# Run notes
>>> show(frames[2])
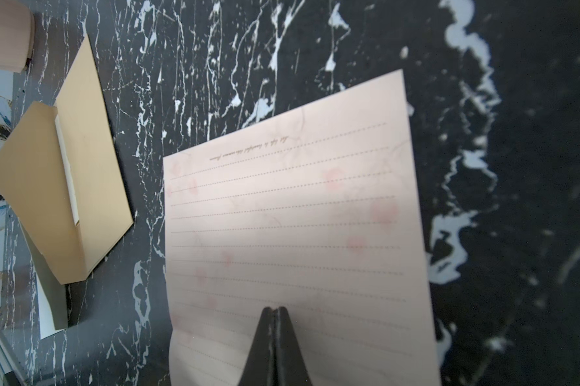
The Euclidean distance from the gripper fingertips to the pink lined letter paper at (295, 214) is 0.04 m.
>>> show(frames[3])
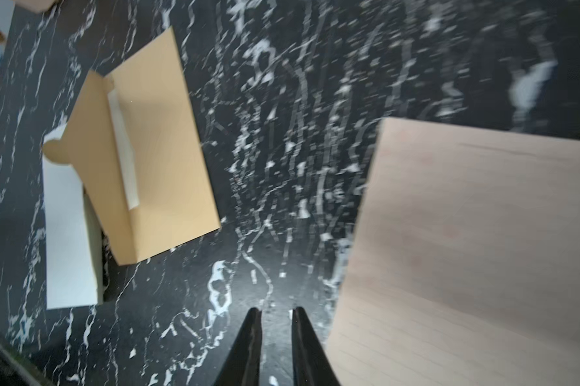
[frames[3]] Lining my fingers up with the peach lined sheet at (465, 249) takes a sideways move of 0.11 m to the right.
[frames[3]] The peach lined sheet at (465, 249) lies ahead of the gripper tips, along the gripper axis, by 0.04 m.
